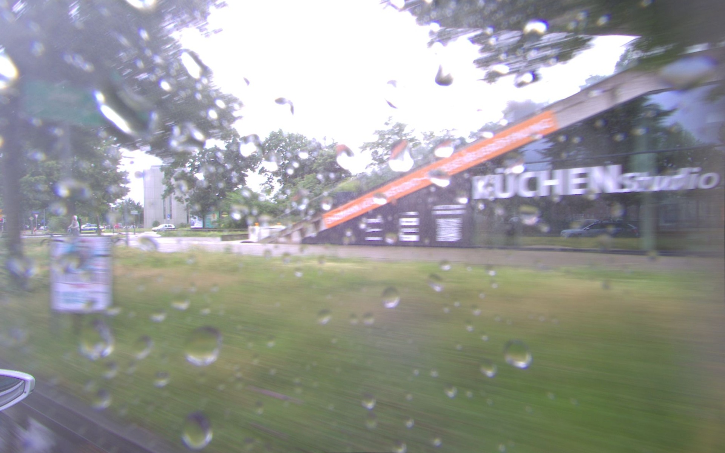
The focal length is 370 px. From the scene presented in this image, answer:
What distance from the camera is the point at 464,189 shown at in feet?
53.1

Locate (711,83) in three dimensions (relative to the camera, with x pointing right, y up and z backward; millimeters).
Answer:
(1989, 819, -2112)

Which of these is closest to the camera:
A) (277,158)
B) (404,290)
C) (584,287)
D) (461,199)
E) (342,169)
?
(584,287)

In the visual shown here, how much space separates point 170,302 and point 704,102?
666 centimetres

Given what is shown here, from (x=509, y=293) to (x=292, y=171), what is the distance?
57911 mm

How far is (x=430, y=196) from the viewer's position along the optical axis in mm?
17046

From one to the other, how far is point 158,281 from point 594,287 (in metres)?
8.07

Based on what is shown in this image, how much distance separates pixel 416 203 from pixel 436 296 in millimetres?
12166

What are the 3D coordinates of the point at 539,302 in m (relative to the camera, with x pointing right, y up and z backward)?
(2.53, -0.96, -5.32)

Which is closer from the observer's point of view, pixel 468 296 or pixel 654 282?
pixel 468 296

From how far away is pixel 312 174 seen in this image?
56208 mm

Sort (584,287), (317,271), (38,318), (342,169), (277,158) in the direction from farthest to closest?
(277,158) > (342,169) > (317,271) > (584,287) > (38,318)

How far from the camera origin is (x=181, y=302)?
228 inches

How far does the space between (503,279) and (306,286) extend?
3777mm

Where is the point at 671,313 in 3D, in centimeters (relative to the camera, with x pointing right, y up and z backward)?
(411, -103, -494)

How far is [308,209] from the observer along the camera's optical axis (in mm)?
52664

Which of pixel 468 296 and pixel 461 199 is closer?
pixel 468 296

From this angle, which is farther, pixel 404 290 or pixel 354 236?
pixel 354 236

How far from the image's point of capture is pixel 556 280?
22.3ft

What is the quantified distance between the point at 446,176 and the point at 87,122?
46.1 ft

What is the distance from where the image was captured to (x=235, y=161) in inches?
2344

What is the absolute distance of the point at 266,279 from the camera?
764 cm

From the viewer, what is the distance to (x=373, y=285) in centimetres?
746
